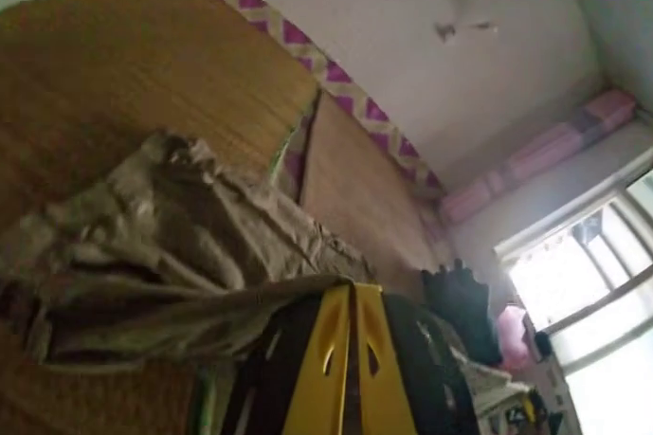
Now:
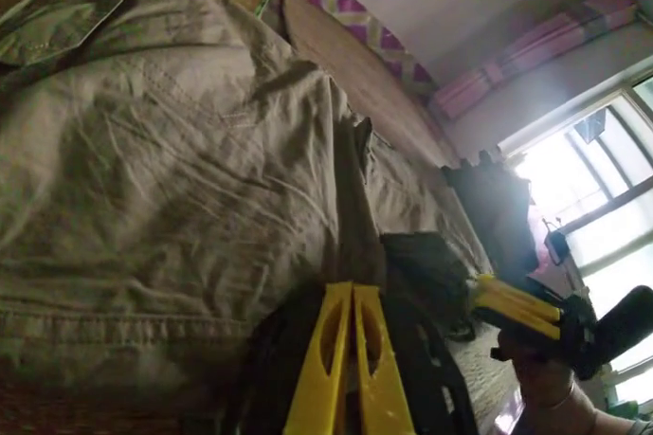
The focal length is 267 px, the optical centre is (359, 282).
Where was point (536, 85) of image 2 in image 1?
[535, 191]
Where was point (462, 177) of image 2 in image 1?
[436, 280]
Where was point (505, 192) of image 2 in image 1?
[467, 294]
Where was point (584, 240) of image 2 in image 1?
[568, 339]
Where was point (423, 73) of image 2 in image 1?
[434, 179]
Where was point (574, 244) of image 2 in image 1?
[558, 344]
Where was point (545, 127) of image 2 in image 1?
[541, 231]
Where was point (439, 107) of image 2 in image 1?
[445, 212]
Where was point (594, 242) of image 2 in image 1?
[577, 342]
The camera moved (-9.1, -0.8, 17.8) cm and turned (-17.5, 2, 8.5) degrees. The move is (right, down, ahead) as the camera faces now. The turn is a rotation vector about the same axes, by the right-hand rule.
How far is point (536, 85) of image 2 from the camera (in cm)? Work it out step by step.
Match in image 1: (535, 191)
Lens distortion: too large to triangulate
Estimated depth ≈ 138.6 cm
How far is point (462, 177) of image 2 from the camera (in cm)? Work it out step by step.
Match in image 1: (436, 280)
Lens distortion: too large to triangulate
Estimated depth ≈ 77.0 cm
